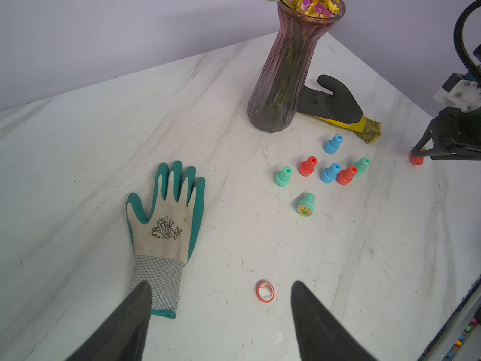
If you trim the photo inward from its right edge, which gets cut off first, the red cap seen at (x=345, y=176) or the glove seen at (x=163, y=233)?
the red cap

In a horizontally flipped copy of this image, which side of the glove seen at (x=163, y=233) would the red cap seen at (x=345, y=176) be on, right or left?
left

